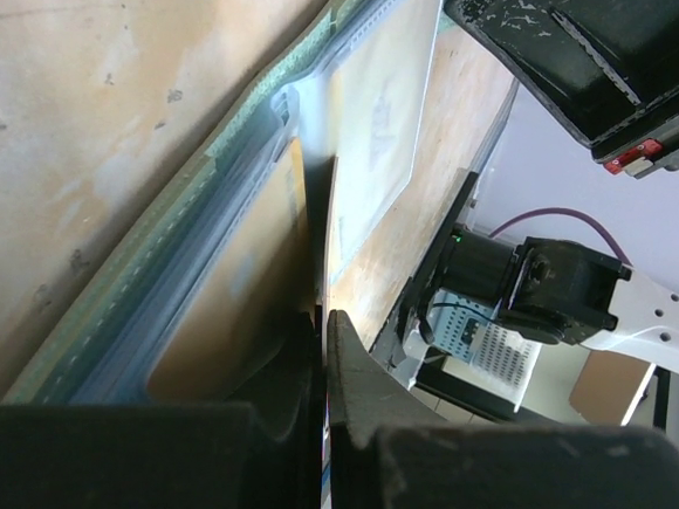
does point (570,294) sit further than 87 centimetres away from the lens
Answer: no
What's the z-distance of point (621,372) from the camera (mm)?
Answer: 1014
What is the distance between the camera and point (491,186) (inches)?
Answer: 30.4
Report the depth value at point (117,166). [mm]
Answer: 71
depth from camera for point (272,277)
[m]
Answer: 0.114
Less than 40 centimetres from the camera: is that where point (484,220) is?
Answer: no
